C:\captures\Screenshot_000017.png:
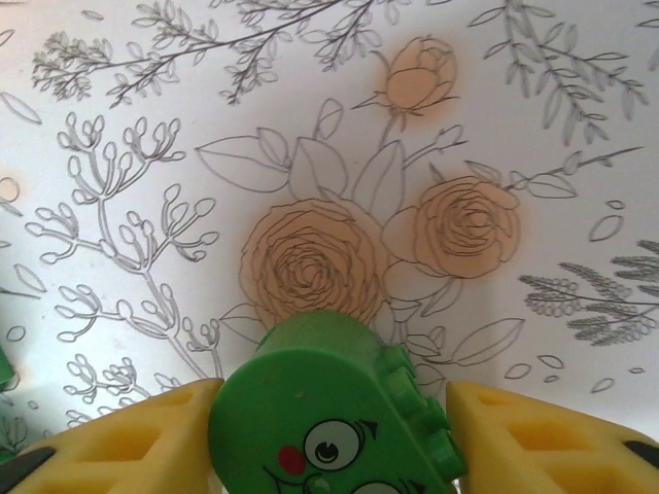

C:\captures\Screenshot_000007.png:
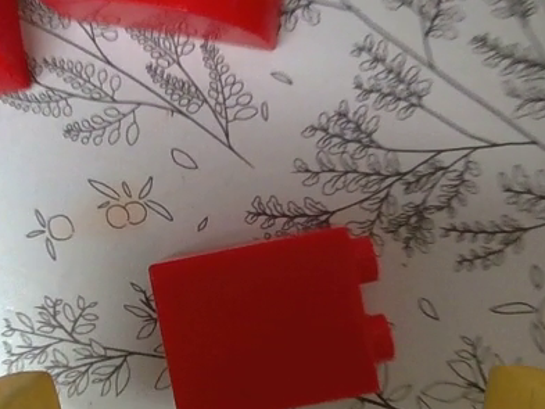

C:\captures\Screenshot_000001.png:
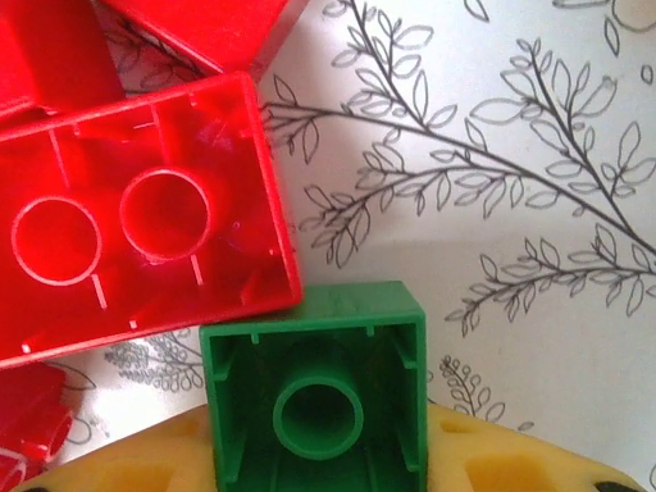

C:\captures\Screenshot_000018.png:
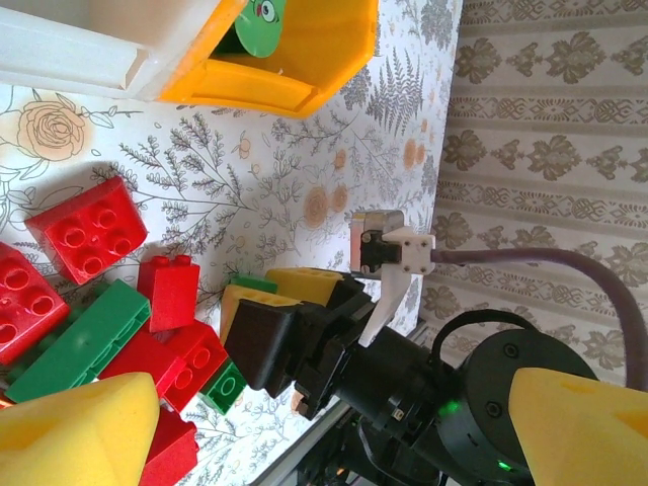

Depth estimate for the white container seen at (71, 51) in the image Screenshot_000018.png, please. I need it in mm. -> Looks like 141 millimetres.
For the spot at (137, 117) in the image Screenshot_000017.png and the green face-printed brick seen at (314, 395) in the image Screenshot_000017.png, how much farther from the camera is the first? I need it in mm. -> Something like 35 millimetres.
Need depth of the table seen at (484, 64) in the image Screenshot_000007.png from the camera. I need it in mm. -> Its depth is about 115 millimetres.
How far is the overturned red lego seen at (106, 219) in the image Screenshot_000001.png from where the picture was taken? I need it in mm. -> Close to 68 millimetres.
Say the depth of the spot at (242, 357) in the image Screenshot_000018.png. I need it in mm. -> It's about 244 millimetres away.
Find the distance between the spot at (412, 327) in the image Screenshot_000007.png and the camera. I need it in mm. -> Its depth is about 116 millimetres.
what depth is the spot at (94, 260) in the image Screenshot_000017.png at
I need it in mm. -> The camera is 112 millimetres from the spot at (94, 260) in the image Screenshot_000017.png.
